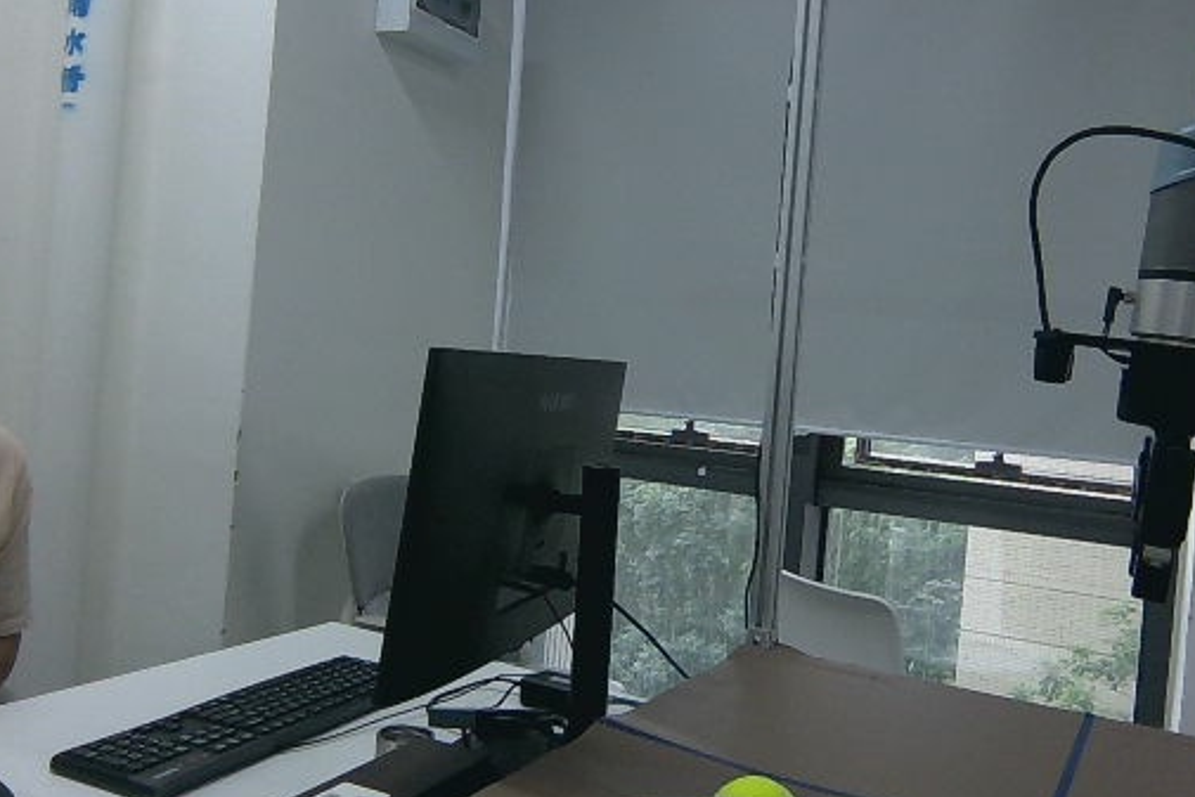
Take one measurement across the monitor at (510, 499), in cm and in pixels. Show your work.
True span: about 31.1 cm
Endpoints: (495, 657), (525, 356)
Apparent span = sqrt((525 - 495)^2 + (657 - 356)^2) = 302 px
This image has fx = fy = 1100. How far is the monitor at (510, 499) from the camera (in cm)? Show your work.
Distance from the camera = focal length * true span / apparent span = 1100 * 31.1 / 302 = 113.3 cm
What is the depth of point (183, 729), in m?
1.150
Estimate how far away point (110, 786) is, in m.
1.029
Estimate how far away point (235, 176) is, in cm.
218.3
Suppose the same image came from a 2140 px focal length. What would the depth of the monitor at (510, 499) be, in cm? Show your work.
Distance from the camera = focal length * true span / apparent span = 2140 * 31.1 / 302 = 220.4 cm
